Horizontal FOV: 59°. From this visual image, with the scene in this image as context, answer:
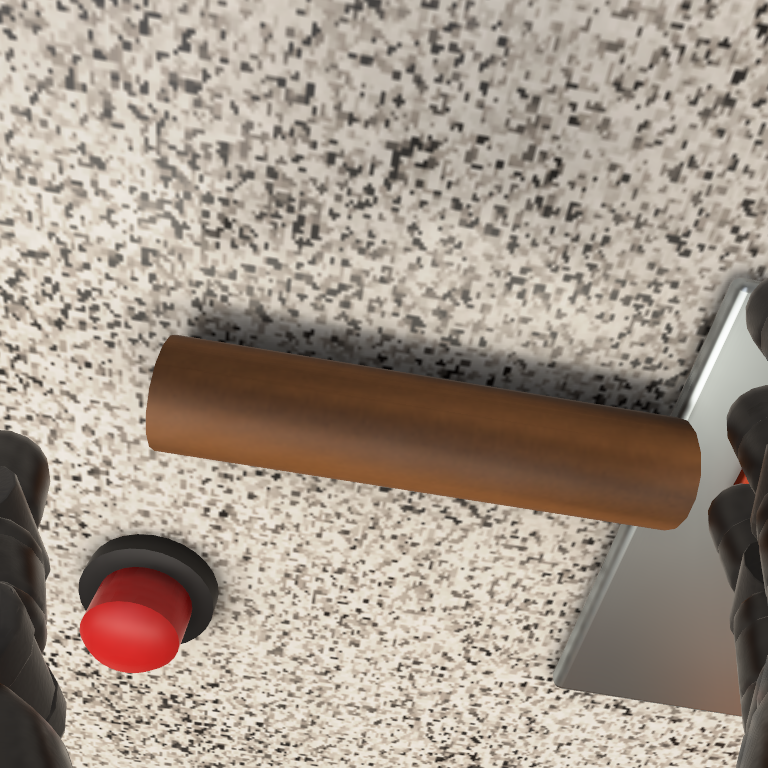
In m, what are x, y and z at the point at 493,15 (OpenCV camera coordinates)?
(0.028, -0.094, 0.174)

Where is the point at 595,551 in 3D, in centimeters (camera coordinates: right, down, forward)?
(7.9, 6.3, 25.6)

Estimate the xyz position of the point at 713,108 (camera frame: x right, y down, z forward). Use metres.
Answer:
(0.088, -0.073, 0.183)

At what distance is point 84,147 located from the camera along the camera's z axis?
0.631 ft

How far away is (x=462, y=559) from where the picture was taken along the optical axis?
0.853 feet

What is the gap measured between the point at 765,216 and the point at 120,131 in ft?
0.60

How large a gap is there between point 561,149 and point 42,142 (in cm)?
14.5

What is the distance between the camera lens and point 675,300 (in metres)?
0.21

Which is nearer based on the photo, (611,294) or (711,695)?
(611,294)

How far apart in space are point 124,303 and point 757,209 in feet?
0.62

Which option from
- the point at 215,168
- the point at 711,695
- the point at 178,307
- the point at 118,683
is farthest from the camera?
the point at 118,683

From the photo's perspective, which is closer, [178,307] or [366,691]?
[178,307]

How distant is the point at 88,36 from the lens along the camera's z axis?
0.588 feet

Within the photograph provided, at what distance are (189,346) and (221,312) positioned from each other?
20 millimetres

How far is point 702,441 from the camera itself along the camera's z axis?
0.22 m

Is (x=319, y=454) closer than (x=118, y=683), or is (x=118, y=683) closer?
(x=319, y=454)

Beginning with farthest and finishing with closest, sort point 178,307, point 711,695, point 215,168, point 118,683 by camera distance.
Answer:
point 118,683, point 711,695, point 178,307, point 215,168

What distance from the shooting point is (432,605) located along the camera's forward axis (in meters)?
0.27

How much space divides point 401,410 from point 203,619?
134 mm

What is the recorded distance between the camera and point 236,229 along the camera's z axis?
0.20 meters

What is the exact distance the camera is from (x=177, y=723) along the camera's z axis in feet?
1.02

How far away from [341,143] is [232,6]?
43 mm

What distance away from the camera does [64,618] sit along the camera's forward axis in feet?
0.92
